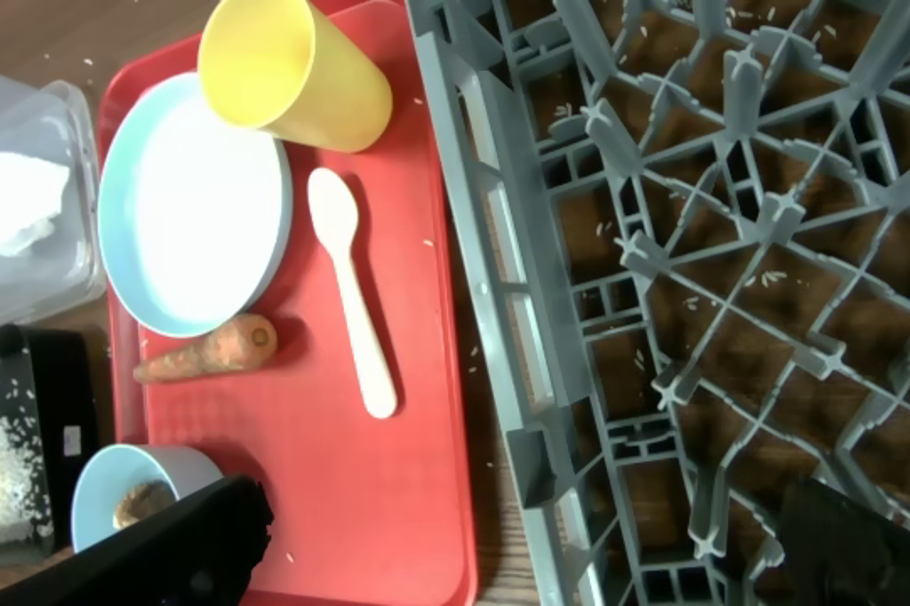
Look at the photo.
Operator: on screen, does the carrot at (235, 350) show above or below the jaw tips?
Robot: above
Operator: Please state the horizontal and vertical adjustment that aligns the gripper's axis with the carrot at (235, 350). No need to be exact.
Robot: left by 7 inches; down by 4 inches
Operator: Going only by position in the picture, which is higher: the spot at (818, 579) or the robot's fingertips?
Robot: the robot's fingertips
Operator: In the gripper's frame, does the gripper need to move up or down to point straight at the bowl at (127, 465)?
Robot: down
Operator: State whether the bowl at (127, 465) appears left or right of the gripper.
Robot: left
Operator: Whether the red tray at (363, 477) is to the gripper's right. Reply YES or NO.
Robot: NO
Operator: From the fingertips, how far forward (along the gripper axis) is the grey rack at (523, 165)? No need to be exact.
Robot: 8 inches
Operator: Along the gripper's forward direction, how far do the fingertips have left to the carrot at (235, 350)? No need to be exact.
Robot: 9 inches
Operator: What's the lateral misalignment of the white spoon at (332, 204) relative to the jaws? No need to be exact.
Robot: left by 5 inches
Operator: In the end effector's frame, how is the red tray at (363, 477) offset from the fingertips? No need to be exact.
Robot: left by 4 inches; down by 7 inches; forward by 8 inches
